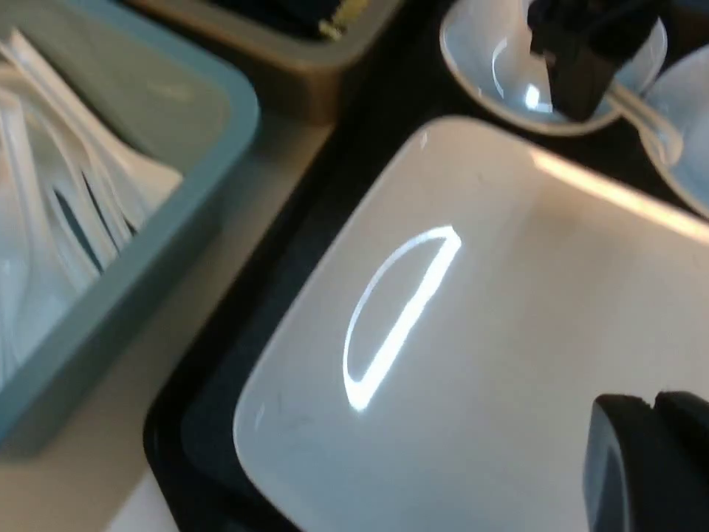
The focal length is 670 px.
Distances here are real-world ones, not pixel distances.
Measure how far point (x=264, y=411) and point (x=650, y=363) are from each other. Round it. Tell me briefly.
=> 19 cm or so.
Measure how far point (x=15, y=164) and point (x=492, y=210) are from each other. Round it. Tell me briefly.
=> 26 cm or so.
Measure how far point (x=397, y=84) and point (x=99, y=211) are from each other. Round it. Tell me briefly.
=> 20 cm or so.
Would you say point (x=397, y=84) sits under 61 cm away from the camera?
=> yes
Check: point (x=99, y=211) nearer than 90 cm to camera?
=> yes
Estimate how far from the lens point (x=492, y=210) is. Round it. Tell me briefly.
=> Around 38 cm.
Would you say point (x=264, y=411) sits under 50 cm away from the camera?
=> yes
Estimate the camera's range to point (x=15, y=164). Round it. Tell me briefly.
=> Close to 37 cm.
